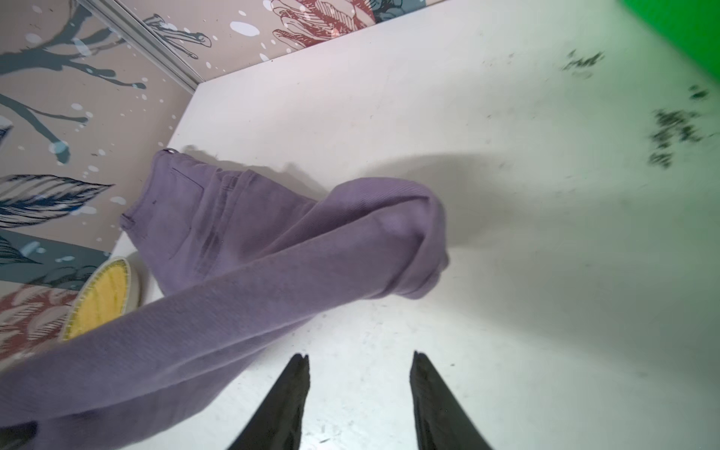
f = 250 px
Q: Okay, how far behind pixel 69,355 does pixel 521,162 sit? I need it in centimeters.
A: 13.7 centimetres
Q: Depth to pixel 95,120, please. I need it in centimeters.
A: 55.3 centimetres
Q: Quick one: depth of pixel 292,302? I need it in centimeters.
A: 11.2 centimetres
